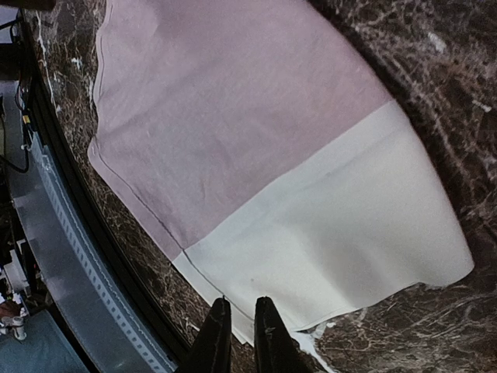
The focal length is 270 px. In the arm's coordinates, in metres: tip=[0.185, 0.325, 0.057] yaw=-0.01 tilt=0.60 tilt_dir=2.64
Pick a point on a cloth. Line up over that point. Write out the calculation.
Cloth: at (251, 141)
Where the gripper would land: (286, 275)
Error right in the image: about -0.019 m
Error up in the image: about 0.067 m
Image right, in the arm's axes = (cos(yaw), sin(yaw)) = (cos(-0.01), sin(-0.01)) = (1.000, -0.010)
Image up, in the arm's axes = (-sin(yaw), cos(yaw)) = (0.010, 1.000)
Move = error right * image right + error up * image up = -0.019 * (1.000, -0.010) + 0.067 * (0.010, 1.000) = (-0.018, 0.067) m
Target = tip + move = (0.185, 0.325) + (-0.018, 0.067) = (0.167, 0.392) m
Distance to move = sqrt((-0.018)^2 + 0.067^2) = 0.069 m
Lined up before the move (within 0.02 m)? 0.069 >= 0.02, so no
